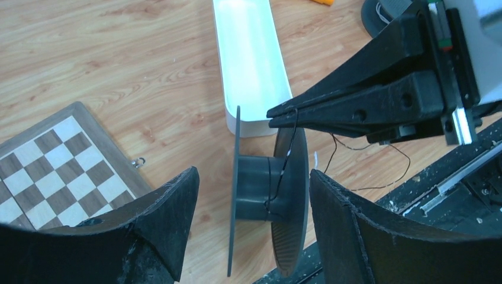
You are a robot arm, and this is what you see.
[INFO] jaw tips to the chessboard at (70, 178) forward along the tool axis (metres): 0.111
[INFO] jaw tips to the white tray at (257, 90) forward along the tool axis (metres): 0.301
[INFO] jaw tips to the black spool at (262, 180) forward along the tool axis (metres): 0.050
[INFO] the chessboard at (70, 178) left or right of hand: left
